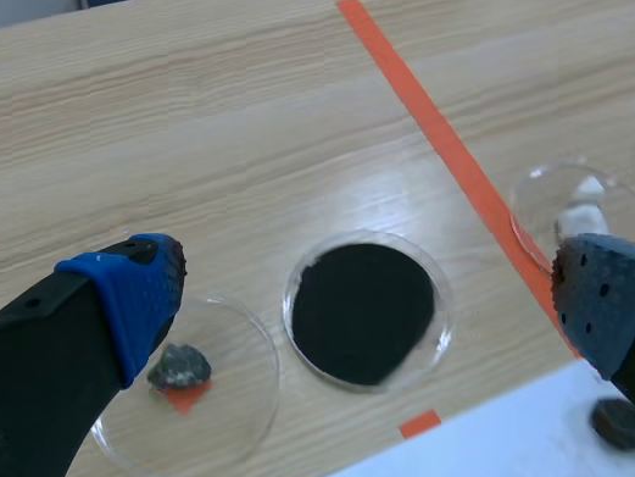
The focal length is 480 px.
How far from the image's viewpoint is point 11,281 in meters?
0.275

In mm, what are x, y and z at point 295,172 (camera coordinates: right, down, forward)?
(-14, -43, 317)

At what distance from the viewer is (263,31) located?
15.67 inches

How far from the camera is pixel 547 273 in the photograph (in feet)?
0.894

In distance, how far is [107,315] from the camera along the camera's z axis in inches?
3.43

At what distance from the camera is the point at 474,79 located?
364 millimetres

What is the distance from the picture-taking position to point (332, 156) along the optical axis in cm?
32.4

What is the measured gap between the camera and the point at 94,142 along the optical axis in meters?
0.334

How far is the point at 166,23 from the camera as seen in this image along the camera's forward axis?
404 millimetres

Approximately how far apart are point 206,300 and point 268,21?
0.256m

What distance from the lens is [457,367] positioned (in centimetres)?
24.3

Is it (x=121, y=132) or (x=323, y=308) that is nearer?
(x=323, y=308)

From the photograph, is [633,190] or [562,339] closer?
[562,339]

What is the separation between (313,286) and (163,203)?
112mm

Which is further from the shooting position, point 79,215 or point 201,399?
point 79,215

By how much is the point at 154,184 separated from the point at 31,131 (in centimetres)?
10.7

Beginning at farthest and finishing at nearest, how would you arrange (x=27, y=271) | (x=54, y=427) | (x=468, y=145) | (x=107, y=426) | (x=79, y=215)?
(x=468, y=145), (x=79, y=215), (x=27, y=271), (x=107, y=426), (x=54, y=427)

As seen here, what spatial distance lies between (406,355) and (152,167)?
7.98 inches

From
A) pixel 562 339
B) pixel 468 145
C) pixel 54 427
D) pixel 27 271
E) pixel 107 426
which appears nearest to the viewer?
pixel 54 427

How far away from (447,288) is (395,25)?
245 mm

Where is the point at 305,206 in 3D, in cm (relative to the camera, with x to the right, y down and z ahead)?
(-0.7, -2.0, 30.2)

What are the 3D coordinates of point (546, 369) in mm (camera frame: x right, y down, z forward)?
(119, 68, 242)

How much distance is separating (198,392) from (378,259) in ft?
0.401
